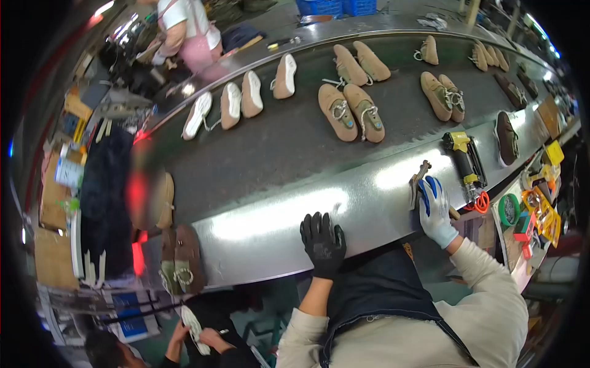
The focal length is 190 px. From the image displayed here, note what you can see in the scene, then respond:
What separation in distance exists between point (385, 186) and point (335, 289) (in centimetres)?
33.0

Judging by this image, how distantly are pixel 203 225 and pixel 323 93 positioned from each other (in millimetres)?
611

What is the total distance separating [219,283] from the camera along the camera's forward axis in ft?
1.696

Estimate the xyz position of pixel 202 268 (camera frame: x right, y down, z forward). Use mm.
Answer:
(-331, 273, 544)

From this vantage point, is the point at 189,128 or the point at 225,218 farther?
the point at 189,128

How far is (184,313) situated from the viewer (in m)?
0.586

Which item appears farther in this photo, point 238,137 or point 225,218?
point 238,137

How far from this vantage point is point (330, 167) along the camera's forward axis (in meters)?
0.568

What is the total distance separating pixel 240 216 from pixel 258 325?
96.1 centimetres

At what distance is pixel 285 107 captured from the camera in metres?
0.664

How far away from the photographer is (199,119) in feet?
2.365

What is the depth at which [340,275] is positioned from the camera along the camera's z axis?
0.512m

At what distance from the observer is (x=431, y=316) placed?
190 mm

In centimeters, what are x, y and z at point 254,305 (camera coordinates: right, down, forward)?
(-29.5, 76.1, 103.3)

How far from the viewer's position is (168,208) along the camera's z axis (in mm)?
635

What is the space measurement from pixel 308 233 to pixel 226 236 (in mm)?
264

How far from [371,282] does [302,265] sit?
0.690 ft

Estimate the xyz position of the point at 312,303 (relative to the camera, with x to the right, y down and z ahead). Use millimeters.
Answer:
(31, 275, 392)

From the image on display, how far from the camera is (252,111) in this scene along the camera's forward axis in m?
0.659

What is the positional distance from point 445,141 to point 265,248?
650 millimetres
